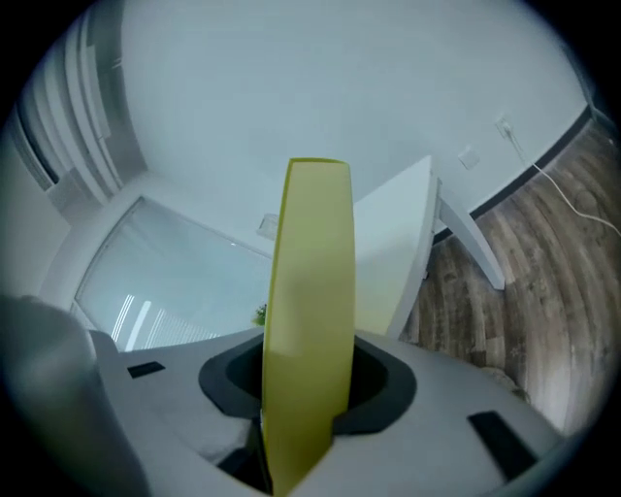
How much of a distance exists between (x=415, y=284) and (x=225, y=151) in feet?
3.44

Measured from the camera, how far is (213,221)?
1.05 m

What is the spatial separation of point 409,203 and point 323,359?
278 millimetres

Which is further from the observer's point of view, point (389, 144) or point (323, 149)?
point (323, 149)

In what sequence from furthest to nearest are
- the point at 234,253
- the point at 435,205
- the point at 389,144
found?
the point at 234,253
the point at 389,144
the point at 435,205

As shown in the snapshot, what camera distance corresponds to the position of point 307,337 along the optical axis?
70mm

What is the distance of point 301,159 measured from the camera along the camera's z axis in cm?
10.1

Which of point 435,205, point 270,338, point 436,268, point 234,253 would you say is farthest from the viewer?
point 234,253

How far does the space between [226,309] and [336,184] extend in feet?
3.38

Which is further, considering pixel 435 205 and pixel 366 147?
pixel 366 147

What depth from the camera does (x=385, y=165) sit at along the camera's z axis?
22.10 inches

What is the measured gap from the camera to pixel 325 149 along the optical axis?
1.935 ft

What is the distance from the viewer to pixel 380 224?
300mm

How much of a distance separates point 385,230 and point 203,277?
1085 millimetres

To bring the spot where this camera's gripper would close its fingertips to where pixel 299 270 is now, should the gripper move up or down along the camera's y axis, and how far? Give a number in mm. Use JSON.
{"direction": "up", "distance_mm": 42}

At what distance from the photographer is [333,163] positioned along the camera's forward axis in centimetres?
10.1

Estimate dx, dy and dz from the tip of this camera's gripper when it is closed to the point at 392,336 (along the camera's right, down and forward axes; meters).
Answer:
(0.121, 0.068, 0.065)

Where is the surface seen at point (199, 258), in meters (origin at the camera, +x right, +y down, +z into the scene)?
(-0.796, 0.064, 0.895)

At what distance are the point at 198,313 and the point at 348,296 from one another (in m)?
1.08

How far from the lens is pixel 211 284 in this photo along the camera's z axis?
2.826 feet

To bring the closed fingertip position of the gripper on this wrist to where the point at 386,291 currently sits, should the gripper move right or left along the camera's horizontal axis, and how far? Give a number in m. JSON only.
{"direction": "right", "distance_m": 0.127}

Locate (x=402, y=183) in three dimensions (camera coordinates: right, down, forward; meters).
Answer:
(0.196, -0.142, 0.270)

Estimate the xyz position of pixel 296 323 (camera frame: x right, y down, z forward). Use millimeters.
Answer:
(-8, 39, 72)

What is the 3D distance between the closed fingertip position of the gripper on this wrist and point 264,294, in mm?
948

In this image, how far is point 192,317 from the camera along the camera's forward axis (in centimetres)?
73.5

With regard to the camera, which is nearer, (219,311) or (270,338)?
(270,338)

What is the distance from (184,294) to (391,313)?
1.14m
